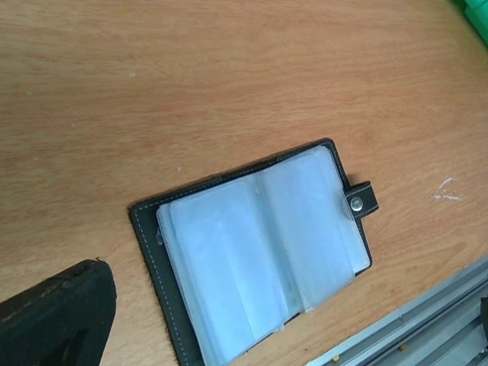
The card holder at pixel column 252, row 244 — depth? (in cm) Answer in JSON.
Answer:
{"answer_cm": 23.9}
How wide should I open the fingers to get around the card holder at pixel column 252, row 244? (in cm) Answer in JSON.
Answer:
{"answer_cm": 9.8}
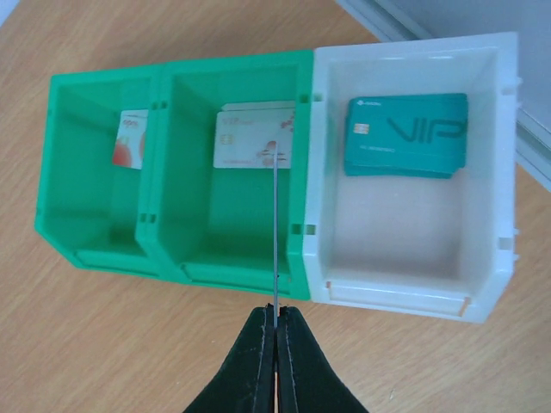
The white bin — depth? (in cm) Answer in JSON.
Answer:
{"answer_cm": 27.2}
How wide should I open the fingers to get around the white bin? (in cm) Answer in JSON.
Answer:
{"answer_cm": 11.8}
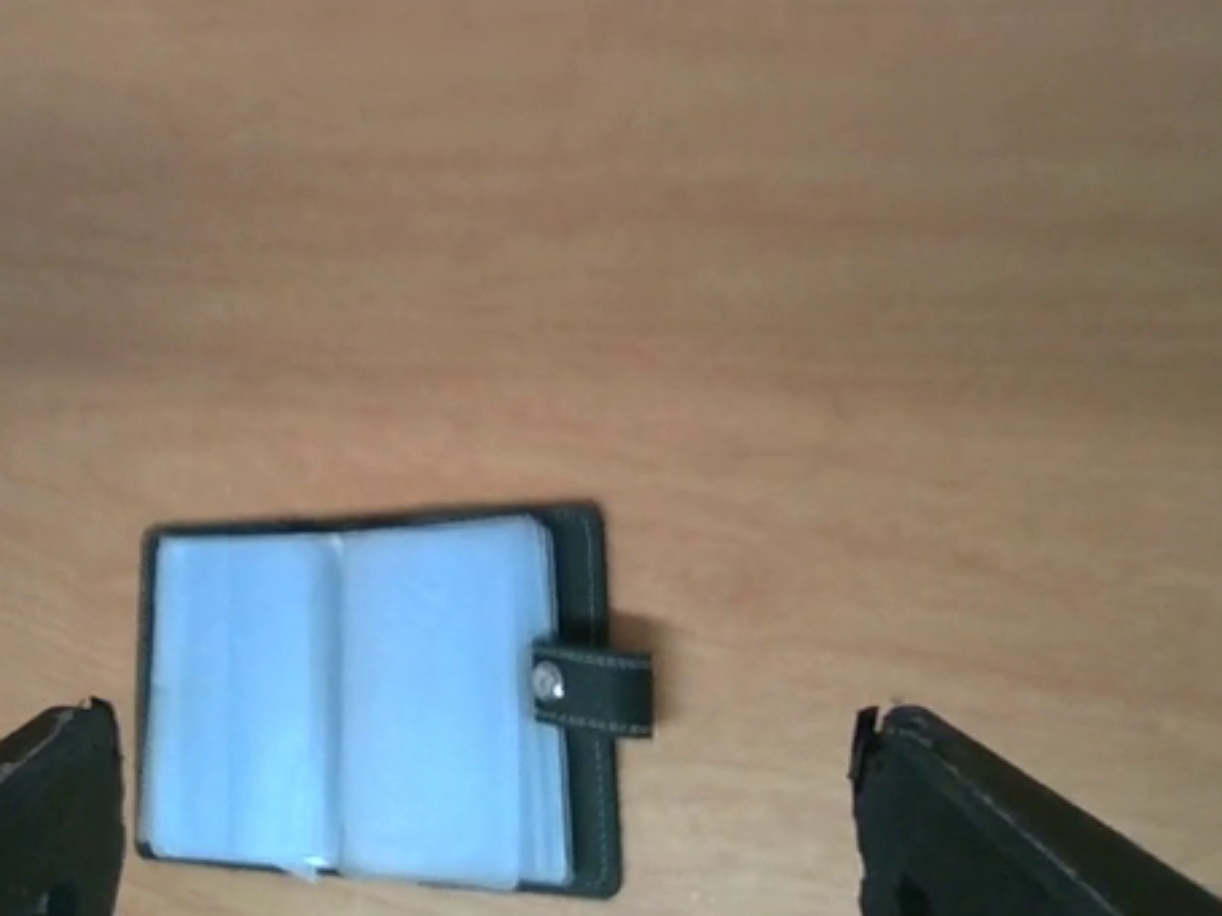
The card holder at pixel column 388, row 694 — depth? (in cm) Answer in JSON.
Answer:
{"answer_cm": 29.7}
